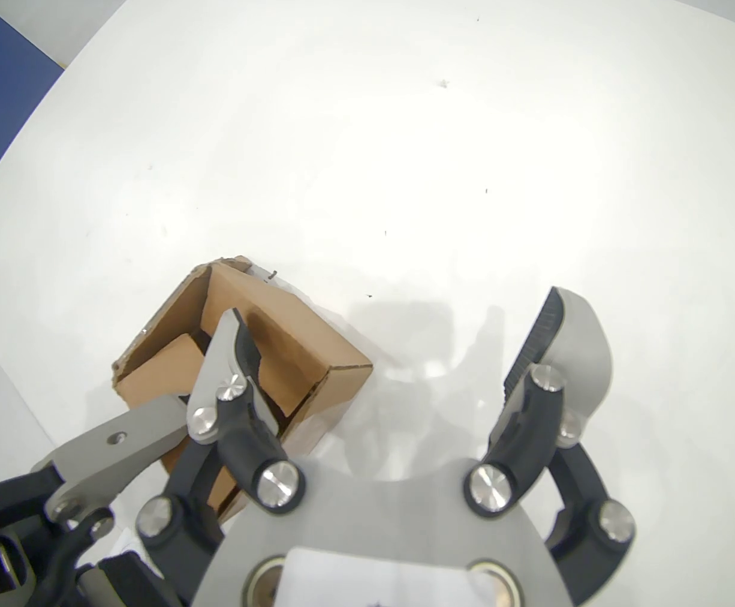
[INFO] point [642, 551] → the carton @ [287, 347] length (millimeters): 216
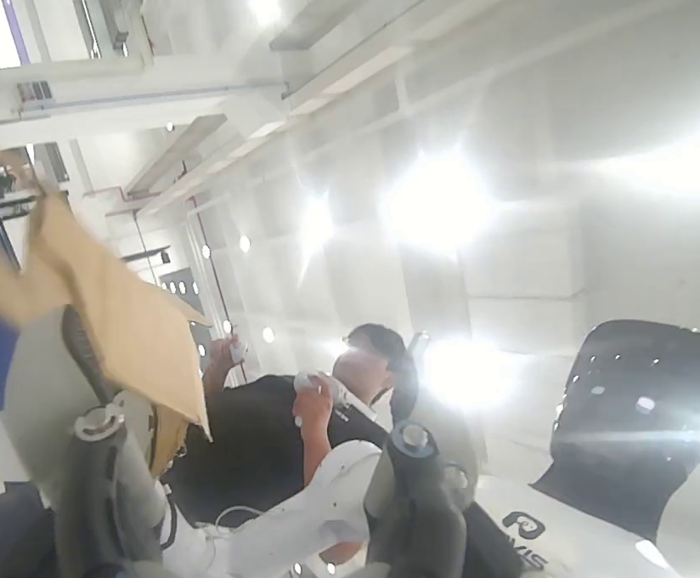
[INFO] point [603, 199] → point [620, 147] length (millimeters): 465
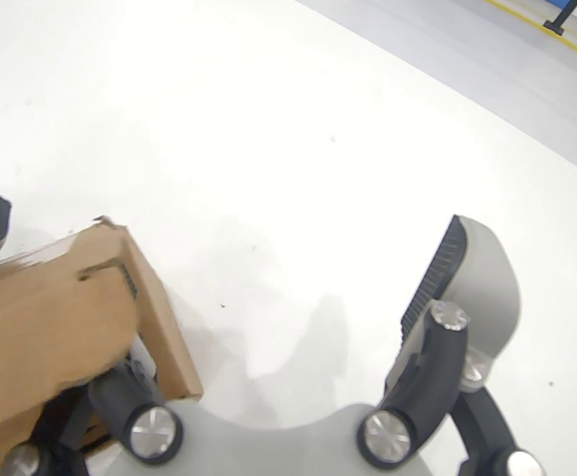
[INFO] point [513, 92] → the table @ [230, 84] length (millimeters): 1989
